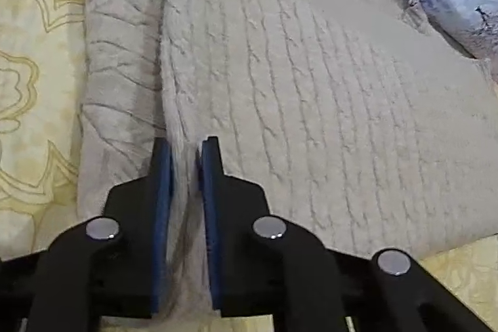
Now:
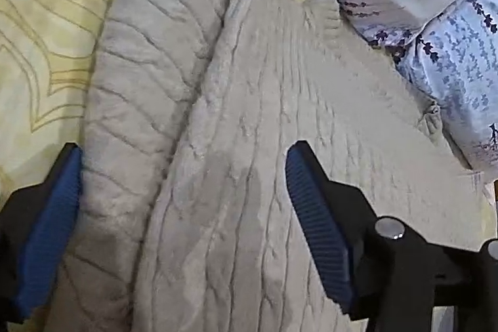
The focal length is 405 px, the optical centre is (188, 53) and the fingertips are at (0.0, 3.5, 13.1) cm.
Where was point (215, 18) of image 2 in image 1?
out of view
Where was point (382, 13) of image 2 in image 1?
out of view
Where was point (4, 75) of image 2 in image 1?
[21, 2]
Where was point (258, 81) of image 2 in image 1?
out of view
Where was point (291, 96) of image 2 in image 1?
out of view
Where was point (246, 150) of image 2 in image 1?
[216, 17]
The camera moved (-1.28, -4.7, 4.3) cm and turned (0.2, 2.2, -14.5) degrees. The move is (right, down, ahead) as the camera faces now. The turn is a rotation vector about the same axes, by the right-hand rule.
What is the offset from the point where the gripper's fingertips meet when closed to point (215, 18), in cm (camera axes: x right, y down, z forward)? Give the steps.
In image 1: out of view, so can't triangulate
Depth ≈ 16.2 cm
Right of the camera = (x - centre x) * depth / focal length = (215 - 188) * 16.2 / 405 = 1.1 cm
Down from the camera = (y - centre y) * depth / focal length = (18 - 53) * 16.2 / 405 = -1.4 cm
Offset = (right, down, depth) - fingertips = (1.1, -1.4, 16.2) - (0.0, 3.5, 13.1) = (1.1, -4.9, 3.1) cm
Would closing now pinch that exact spot? no
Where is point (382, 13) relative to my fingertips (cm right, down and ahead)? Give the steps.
In image 1: out of view, so can't triangulate
Depth ≈ 27.6 cm
Right of the camera ≈ 14.4 cm
Down from the camera ≈ -3.0 cm
Offset = (right, down, depth) - fingertips = (14.4, -3.0, 27.6) - (0.0, 3.5, 13.1) = (14.4, -6.5, 14.5) cm
Would closing now pinch that exact spot? no
